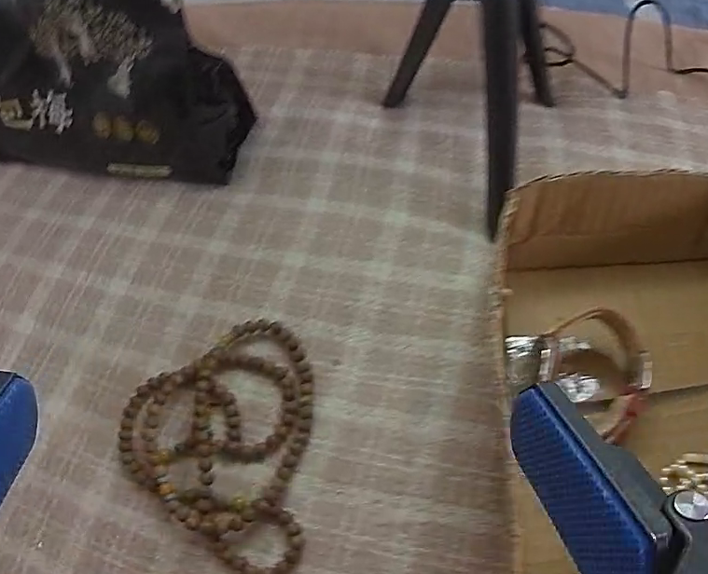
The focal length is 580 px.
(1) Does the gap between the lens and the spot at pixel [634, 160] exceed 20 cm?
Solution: Yes
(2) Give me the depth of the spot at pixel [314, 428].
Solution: 26 cm
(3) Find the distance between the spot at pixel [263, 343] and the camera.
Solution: 29 cm
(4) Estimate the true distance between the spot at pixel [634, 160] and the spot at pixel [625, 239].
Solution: 10 cm
